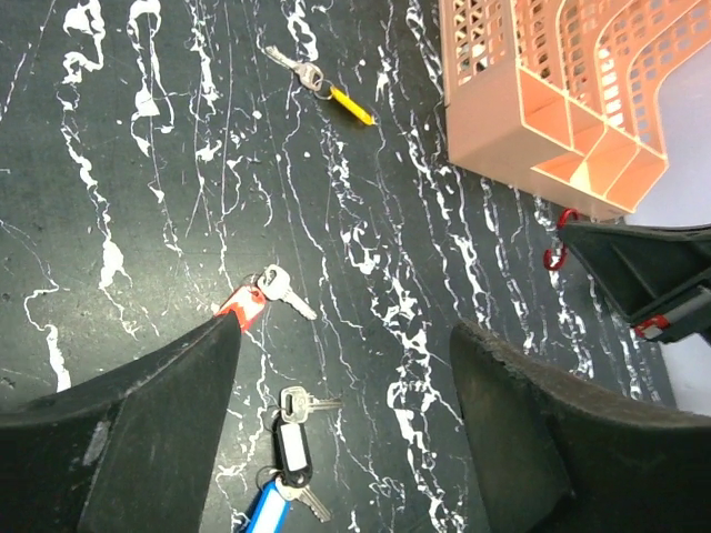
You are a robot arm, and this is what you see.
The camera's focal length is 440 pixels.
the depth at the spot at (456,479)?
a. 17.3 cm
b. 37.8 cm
b.
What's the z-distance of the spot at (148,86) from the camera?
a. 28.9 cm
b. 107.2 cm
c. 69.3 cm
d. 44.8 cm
a.
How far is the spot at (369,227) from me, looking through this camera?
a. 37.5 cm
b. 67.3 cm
a.
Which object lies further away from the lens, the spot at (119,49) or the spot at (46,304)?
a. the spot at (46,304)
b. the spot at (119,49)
b.
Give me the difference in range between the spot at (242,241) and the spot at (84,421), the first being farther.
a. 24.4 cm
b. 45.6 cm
a.
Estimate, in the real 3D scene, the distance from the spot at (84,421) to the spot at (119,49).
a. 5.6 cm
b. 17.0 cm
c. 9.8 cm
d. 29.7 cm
d.
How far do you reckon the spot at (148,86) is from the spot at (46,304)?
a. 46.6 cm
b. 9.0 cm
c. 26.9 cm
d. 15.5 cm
d.
